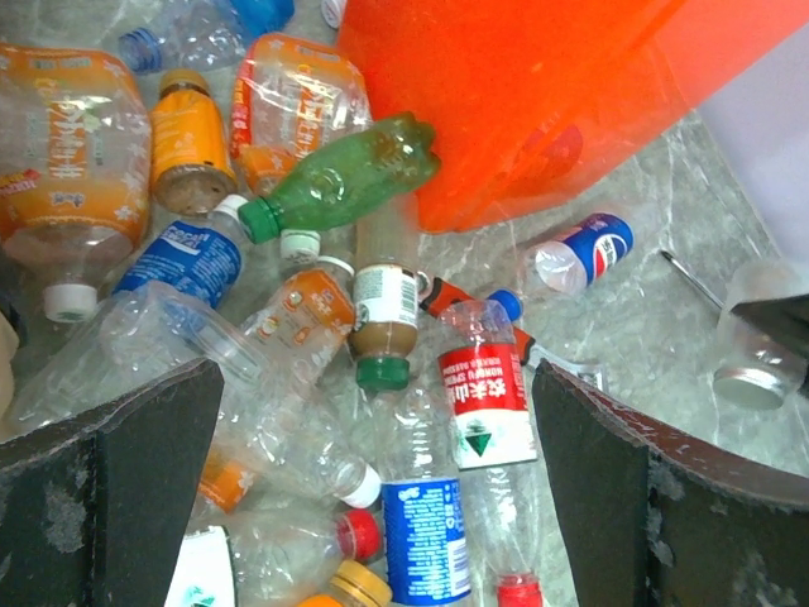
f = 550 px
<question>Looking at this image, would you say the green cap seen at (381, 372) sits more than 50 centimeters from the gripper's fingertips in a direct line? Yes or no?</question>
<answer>No</answer>
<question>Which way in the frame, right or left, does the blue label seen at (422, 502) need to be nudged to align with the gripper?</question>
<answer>left</answer>
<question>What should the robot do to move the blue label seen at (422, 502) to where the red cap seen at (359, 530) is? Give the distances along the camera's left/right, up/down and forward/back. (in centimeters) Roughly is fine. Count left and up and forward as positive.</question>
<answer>4, -2, 1</answer>
